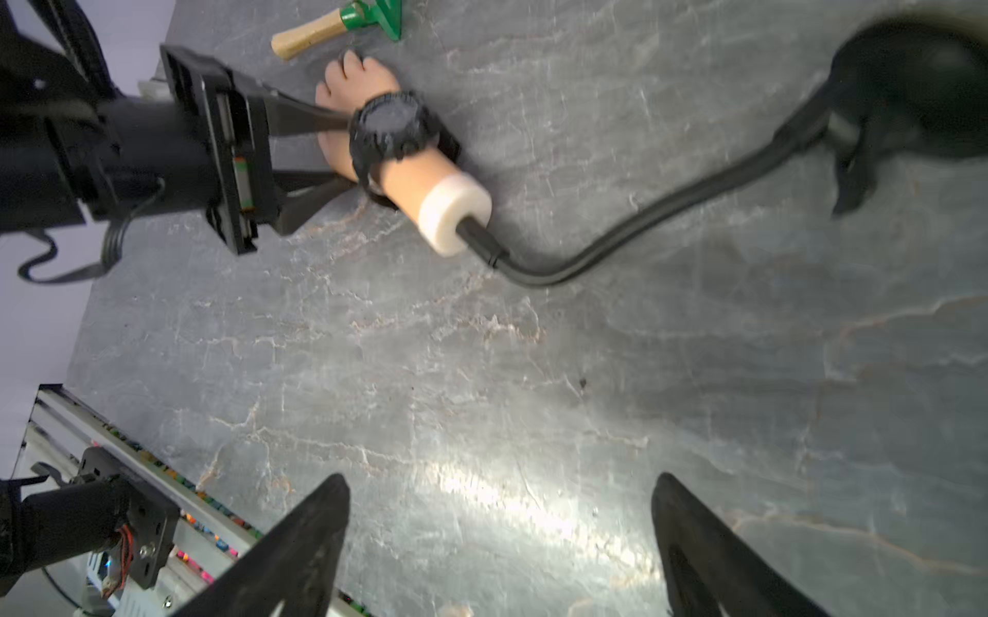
In tool terms, how much left/right and up/down until the tool tip points at the watch in centimeters?

left by 6.9; up by 8.2

Still short of the white cap after the jaws advance 25 cm straight ahead? Write 1 for yes and 0 for no.

0

What depth would a depth sensor at the camera report for the watch in centimeters? Leave out the unit.

22.5

Vertical misalignment, gripper frame, to the white cap: how much and which way in centimeters?

up by 3.7

Figure out whether the black gooseneck stalk lies left or right of the hand.

right

